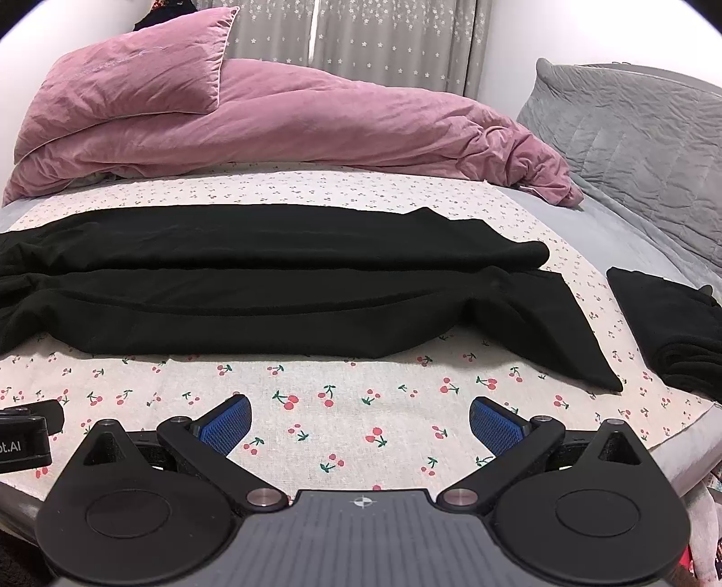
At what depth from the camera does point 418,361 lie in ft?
0.852

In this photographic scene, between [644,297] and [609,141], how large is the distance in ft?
3.186

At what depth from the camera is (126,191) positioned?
538 millimetres

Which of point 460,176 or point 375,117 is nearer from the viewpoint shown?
point 375,117

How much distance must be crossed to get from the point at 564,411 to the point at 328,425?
0.179 metres

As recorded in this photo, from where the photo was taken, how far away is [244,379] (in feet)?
0.740

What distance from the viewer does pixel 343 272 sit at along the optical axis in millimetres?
334

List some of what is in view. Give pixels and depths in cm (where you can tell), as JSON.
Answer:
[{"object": "pink duvet", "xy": [316, 122], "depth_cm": 63.8}, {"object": "grey quilted pillow", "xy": [631, 136]}, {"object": "pants", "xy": [280, 307], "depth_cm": 26.9}]

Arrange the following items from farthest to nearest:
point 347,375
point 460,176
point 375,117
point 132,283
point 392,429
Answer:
point 460,176 > point 375,117 > point 132,283 > point 347,375 > point 392,429

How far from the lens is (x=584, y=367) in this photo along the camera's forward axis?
0.249 meters

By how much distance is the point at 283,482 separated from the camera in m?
0.166

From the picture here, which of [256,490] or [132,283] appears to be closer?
[256,490]

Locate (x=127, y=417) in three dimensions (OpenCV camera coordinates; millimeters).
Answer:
(-161, 66, 178)

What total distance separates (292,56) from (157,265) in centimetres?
229.4

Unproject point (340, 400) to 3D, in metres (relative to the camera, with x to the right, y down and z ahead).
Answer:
(-0.016, 0.054, 0.222)

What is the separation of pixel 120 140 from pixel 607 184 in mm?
1469

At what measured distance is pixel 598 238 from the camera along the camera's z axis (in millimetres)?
625

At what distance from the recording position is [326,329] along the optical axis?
261 millimetres
